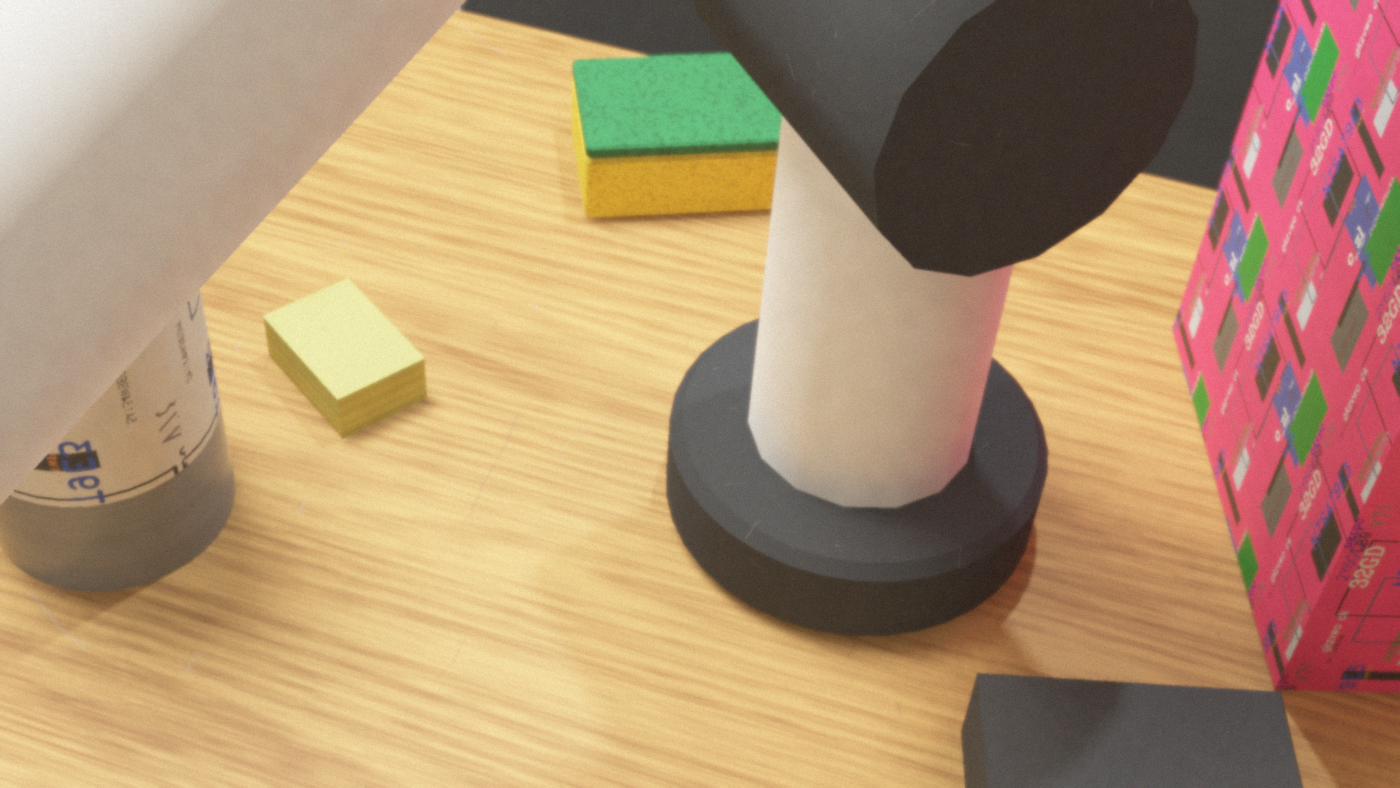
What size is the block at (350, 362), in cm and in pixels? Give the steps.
Physical size ≈ 5.4 cm
Edges: (297, 301), (395, 412)
Size in the image = √((395 − 297)² + (412 − 301)²) = 148 px
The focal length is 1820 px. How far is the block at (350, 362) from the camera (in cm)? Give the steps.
Distance = focal length × physical size ÷ size in the image = 1820 × 5.4 ÷ 148 = 66.4 cm
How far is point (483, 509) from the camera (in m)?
0.598
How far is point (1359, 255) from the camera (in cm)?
51.0
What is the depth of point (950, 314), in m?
0.507
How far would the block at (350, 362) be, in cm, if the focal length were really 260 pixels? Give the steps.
Distance = focal length × physical size ÷ size in the image = 260 × 5.4 ÷ 148 = 9.5 cm
